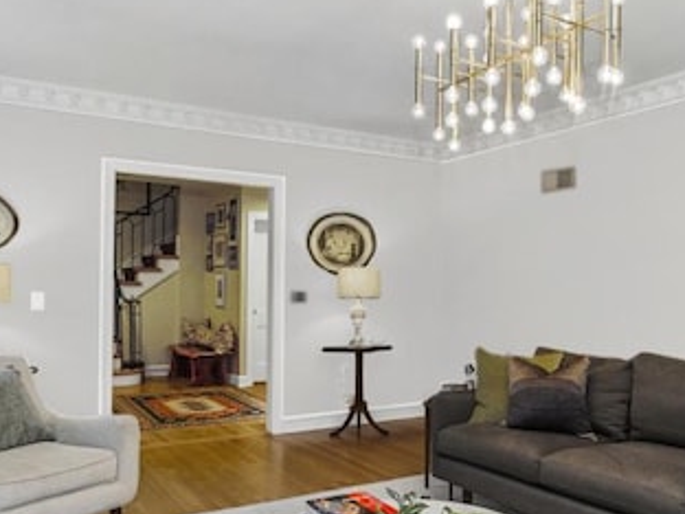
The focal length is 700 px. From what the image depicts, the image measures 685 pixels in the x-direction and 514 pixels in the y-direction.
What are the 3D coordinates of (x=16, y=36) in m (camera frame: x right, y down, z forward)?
(-1.77, -1.21, 4.34)

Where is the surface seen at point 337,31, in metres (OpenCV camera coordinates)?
(-0.01, -1.21, 3.94)

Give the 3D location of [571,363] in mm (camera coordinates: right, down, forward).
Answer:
(1238, 573, 3633)

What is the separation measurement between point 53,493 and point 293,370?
3.10m

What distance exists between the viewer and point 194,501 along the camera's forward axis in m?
4.10

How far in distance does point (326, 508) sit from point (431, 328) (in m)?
4.30

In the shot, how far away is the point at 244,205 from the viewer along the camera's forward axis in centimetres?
880

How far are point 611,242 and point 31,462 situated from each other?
3.75m

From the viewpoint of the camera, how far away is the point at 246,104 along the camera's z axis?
5561mm

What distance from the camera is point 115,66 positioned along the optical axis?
481 cm

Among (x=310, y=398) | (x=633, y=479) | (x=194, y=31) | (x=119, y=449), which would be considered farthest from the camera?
(x=310, y=398)

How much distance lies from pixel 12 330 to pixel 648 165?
4.48m

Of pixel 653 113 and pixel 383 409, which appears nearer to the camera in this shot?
pixel 653 113

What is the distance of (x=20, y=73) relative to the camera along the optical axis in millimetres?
5079

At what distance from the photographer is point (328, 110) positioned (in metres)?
5.65

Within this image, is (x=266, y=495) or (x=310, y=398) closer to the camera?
(x=266, y=495)

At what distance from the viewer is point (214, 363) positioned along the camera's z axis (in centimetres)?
901

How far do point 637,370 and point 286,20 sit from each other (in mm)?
2568

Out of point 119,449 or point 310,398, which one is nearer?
point 119,449

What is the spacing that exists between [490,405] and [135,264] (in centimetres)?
784

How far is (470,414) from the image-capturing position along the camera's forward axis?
12.9 ft

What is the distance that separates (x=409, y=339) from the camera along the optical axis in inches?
258

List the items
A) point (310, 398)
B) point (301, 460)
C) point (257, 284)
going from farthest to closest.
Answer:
point (257, 284)
point (310, 398)
point (301, 460)
